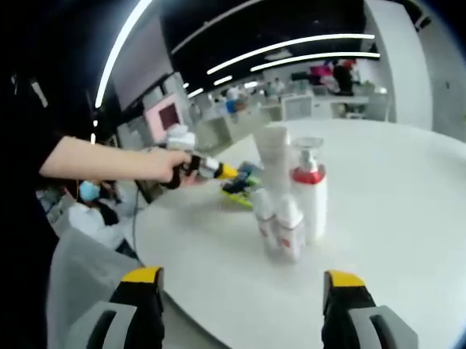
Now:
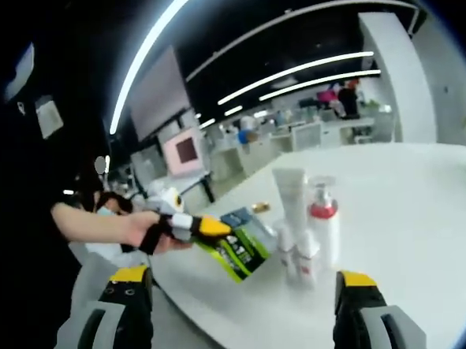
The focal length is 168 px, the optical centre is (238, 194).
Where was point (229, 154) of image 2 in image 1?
[216, 122]
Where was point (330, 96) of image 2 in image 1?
[325, 72]
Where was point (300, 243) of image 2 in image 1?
[280, 212]
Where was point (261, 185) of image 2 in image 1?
[245, 149]
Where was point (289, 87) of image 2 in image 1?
[282, 59]
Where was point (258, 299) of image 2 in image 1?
[235, 272]
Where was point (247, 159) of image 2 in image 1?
[235, 128]
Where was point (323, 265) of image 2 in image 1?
[306, 238]
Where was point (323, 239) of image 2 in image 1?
[307, 207]
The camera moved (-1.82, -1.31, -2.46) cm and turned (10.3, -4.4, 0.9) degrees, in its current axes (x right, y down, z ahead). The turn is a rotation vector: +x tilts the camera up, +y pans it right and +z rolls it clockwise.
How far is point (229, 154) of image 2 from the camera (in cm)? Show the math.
In image 1: (216, 122)
Lens distortion: too large to triangulate
Estimated depth: about 351.2 cm
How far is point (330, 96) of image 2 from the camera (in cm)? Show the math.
In image 1: (325, 72)
Lens distortion: too large to triangulate
Estimated depth: about 338.1 cm
